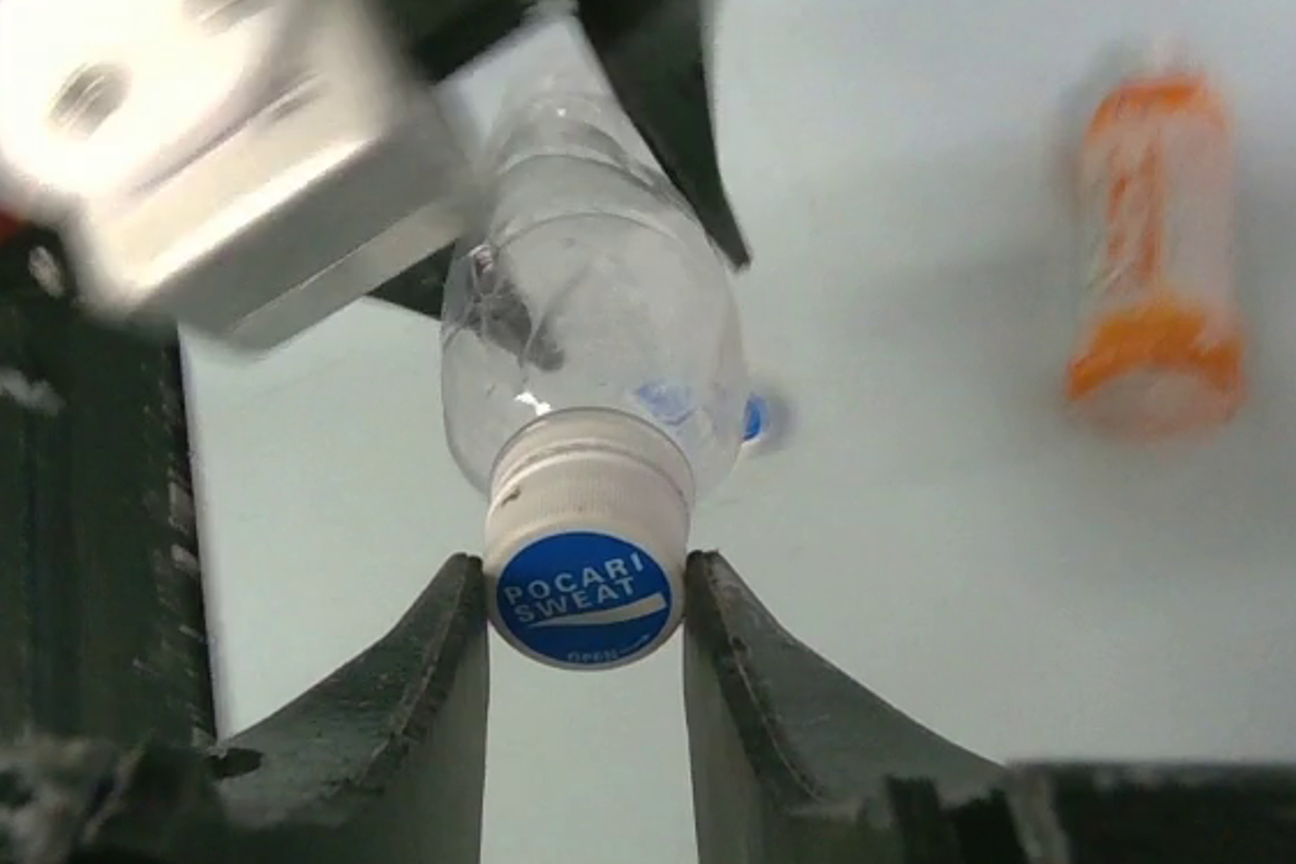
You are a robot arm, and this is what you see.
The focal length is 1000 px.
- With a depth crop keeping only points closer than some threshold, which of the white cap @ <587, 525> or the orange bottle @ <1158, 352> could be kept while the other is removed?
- The white cap.
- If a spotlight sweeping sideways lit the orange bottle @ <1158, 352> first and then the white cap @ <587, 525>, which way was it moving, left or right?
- Left.
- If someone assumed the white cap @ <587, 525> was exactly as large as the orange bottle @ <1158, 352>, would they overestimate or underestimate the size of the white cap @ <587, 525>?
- Overestimate.
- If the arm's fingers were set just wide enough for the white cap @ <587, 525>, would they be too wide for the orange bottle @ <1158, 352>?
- No.
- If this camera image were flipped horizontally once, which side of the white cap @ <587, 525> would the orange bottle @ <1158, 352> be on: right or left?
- Left.
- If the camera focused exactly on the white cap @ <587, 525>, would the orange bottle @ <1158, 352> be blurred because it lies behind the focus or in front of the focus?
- Behind the focus.
